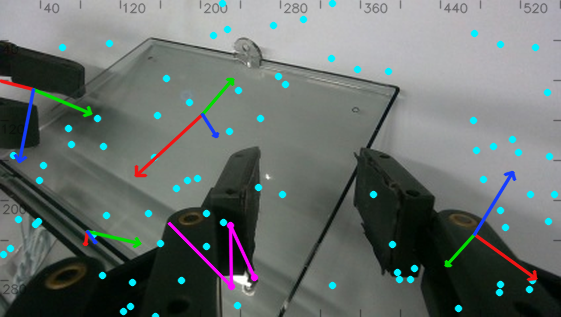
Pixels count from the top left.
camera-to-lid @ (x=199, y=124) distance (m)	0.173
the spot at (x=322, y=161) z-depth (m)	0.140
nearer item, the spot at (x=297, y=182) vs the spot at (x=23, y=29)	spot at (x=297, y=182)
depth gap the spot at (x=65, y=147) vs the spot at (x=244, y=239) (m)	0.133
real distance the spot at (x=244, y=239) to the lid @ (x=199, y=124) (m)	0.114
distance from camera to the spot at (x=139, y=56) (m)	0.218
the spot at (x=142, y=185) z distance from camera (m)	0.171
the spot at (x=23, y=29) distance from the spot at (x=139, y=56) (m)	0.190
